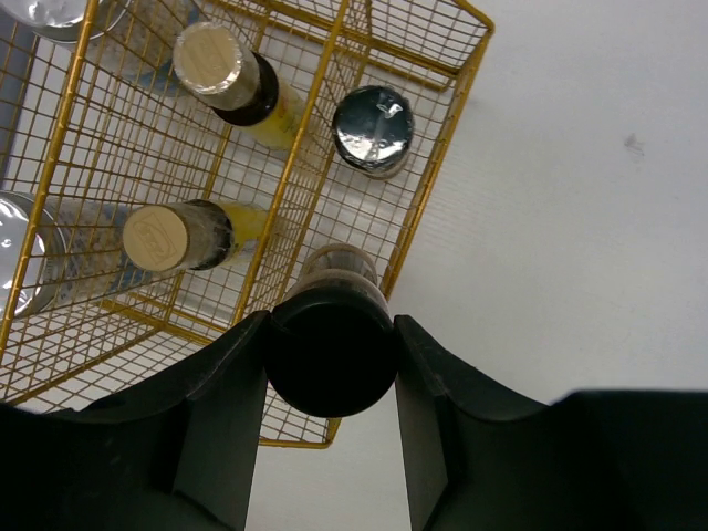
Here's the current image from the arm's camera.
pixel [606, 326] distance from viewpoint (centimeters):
36.2
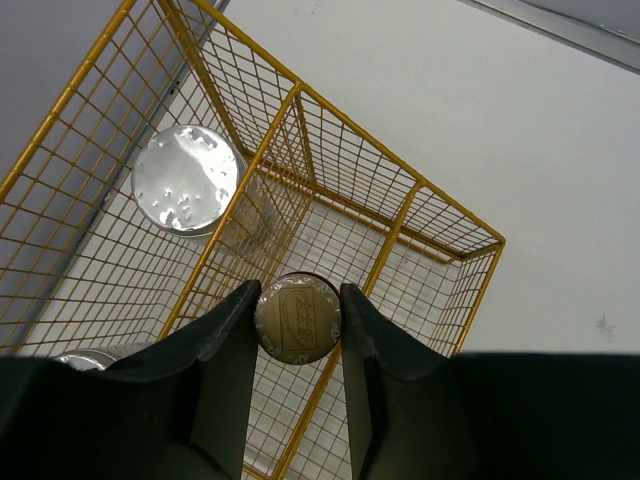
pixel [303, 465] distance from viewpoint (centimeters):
34.6
